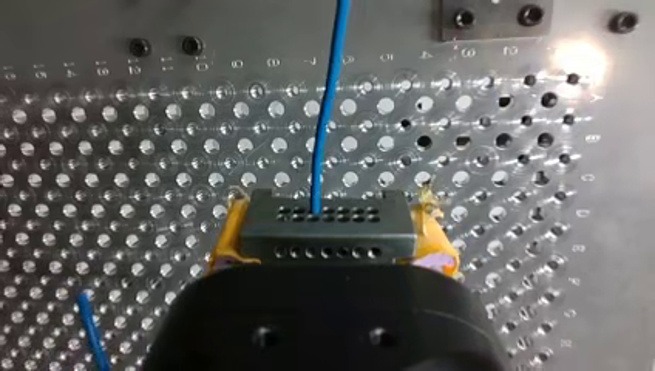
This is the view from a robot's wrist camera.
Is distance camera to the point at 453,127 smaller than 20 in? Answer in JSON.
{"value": true}
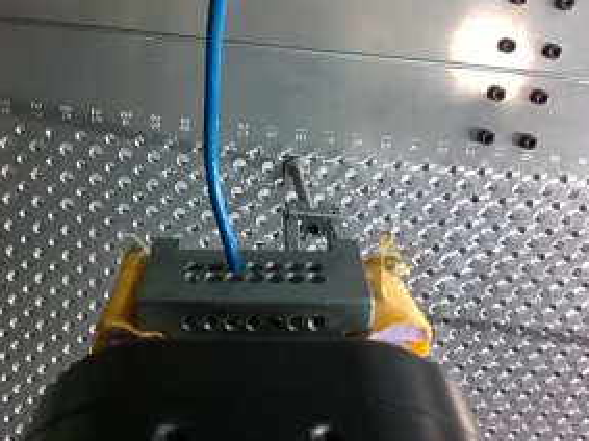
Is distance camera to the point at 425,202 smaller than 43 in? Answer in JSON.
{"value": true}
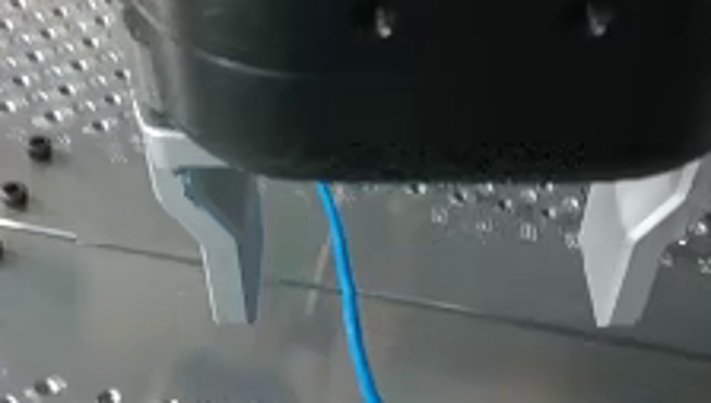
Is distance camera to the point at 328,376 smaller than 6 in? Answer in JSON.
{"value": false}
